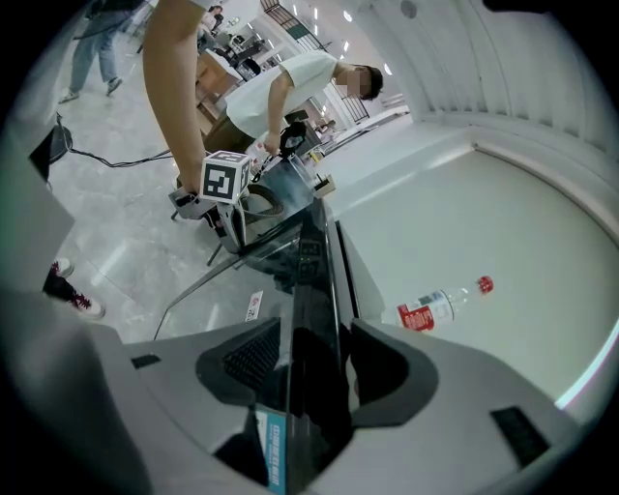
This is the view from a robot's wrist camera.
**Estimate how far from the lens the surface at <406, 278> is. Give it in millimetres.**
681

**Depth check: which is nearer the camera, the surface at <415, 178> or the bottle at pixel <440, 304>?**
bottle at pixel <440, 304>

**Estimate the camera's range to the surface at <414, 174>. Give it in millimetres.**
1149

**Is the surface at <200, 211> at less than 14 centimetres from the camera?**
nope

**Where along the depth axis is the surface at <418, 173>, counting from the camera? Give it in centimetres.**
113.3

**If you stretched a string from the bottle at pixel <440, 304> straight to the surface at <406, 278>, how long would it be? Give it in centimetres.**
56.1

